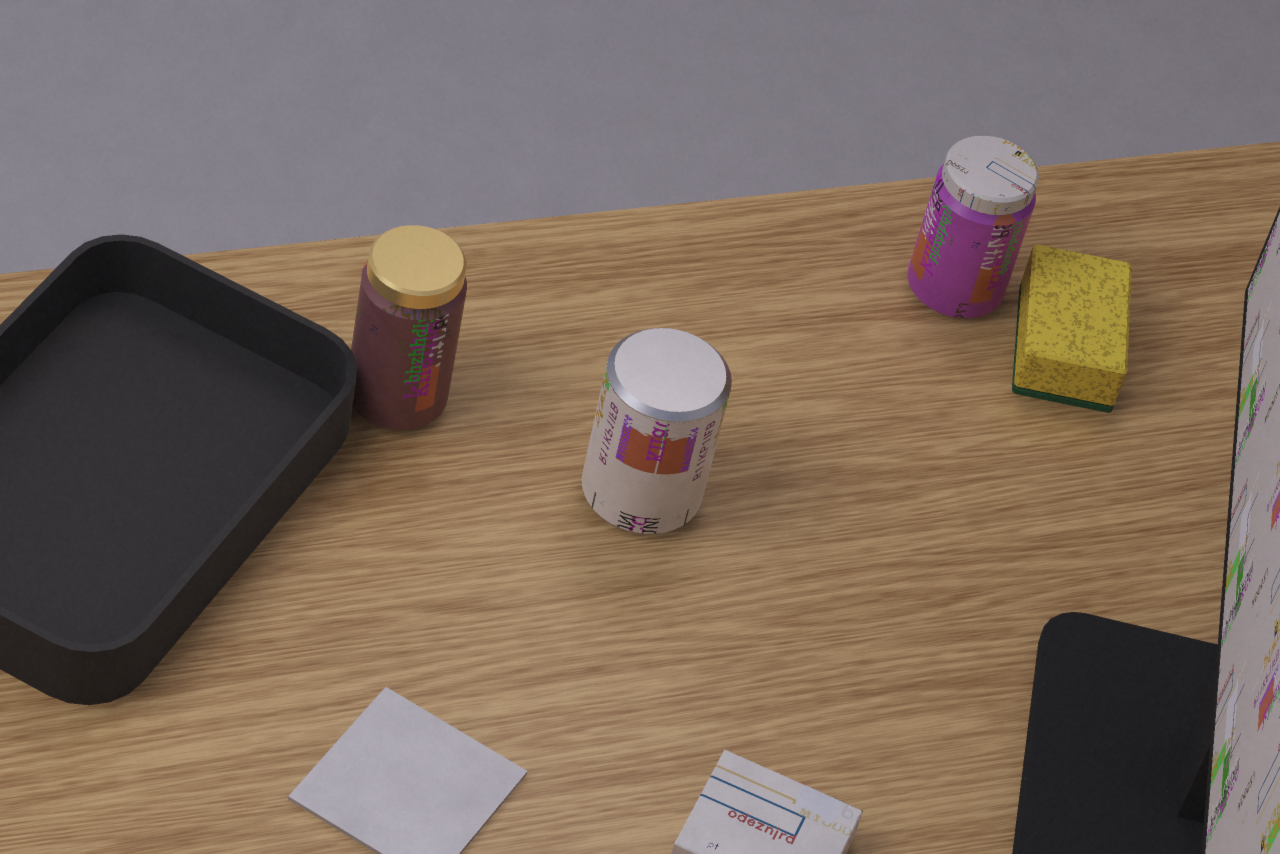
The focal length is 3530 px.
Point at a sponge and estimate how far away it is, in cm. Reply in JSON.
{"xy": [1072, 328], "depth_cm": 223.5}
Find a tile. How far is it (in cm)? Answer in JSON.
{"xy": [407, 781], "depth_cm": 196.5}
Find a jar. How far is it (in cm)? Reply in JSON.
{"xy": [408, 326], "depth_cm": 206.7}
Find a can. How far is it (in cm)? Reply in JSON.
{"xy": [655, 430], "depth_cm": 204.4}
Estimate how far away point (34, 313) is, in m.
2.109
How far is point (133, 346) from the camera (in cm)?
214.9
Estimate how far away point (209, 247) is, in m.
3.115
